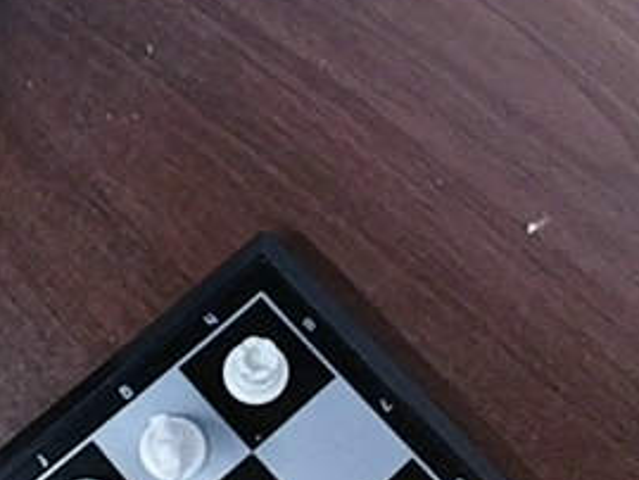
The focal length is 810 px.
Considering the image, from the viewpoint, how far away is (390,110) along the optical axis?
0.272m

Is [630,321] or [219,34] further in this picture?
[219,34]

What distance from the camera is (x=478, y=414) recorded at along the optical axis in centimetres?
24.2

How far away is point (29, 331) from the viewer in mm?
239

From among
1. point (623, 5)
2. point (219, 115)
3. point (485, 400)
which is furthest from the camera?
point (623, 5)

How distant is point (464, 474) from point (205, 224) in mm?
111

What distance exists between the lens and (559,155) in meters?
0.272

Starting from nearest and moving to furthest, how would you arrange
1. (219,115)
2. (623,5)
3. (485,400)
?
(485,400) → (219,115) → (623,5)

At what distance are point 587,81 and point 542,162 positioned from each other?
0.130 feet

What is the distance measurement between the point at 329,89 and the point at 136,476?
0.142 meters

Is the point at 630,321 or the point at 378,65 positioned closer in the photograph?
the point at 630,321

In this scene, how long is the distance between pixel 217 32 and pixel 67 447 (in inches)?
5.94

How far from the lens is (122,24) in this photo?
27.5cm

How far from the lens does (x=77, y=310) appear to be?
24.2cm

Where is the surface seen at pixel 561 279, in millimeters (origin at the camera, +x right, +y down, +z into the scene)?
(80, 13, 258)

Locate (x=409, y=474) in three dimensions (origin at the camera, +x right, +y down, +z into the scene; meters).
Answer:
(0.026, 0.065, 0.219)

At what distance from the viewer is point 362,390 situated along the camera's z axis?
0.225 m

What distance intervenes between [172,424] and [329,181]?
95 millimetres

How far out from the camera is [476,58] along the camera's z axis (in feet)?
0.923

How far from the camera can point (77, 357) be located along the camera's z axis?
0.238m

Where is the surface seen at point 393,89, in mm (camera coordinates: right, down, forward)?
(26, -52, 275)

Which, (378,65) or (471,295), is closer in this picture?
(471,295)
